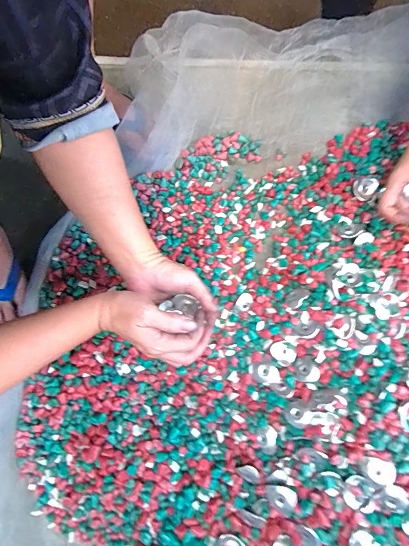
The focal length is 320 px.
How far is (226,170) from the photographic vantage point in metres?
0.555

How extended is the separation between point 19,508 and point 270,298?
0.480 metres

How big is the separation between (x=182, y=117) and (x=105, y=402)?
1.589 feet

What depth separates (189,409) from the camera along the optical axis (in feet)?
1.586

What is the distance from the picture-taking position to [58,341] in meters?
0.337

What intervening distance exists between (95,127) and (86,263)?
0.241 m

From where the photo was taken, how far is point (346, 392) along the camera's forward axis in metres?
0.439

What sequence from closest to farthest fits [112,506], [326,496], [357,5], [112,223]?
[112,223], [326,496], [112,506], [357,5]

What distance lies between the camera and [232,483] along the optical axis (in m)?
0.458

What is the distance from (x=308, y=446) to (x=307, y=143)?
1.555 ft

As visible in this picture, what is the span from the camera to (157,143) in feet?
1.761

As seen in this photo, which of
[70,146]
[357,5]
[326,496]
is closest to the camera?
[70,146]

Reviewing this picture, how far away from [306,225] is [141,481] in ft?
1.501

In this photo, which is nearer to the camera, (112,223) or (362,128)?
(112,223)

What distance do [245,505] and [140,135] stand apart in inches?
22.45

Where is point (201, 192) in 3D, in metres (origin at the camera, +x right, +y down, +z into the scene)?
(-0.006, -0.140, 0.550)

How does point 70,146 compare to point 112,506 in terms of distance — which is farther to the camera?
point 112,506

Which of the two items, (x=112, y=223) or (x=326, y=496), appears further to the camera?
(x=326, y=496)

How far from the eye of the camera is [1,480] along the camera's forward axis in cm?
47.4

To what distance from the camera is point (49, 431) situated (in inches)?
19.03

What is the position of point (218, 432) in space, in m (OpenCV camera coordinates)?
(0.019, 0.229, 0.475)

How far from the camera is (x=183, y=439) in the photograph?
1.536ft

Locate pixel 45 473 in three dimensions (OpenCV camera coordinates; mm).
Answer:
(-238, 298, 483)
